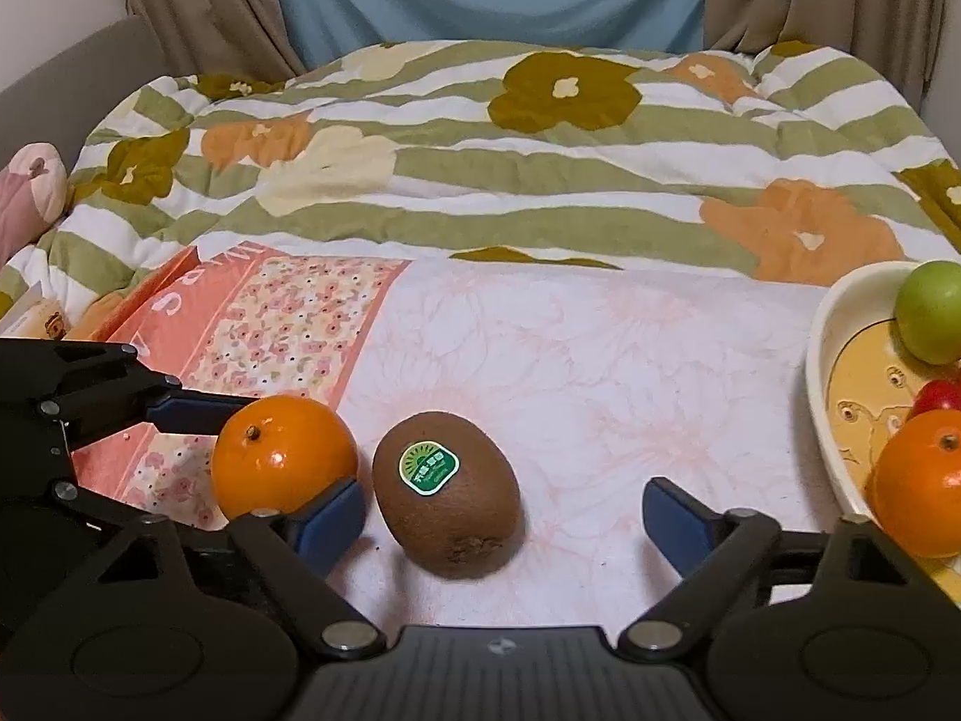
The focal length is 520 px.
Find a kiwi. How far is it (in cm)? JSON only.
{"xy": [448, 491], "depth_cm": 16.7}
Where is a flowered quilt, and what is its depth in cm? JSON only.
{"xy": [784, 164], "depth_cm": 62.7}
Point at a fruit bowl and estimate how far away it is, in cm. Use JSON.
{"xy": [861, 302], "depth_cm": 21.7}
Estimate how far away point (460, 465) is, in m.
0.17
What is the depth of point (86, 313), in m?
0.62
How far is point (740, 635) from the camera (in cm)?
5.3
